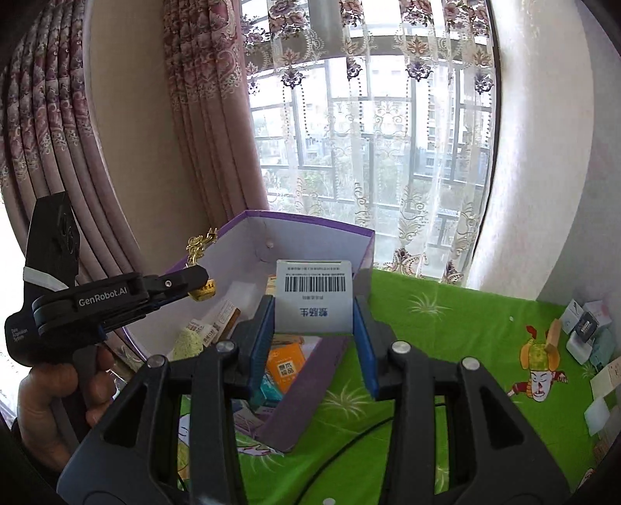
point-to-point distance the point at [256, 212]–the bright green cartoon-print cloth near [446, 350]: 14.9 inches
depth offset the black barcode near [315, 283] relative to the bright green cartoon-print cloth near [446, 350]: -6.0 inches
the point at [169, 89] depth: 23.1 inches
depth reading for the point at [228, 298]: 14.2 inches
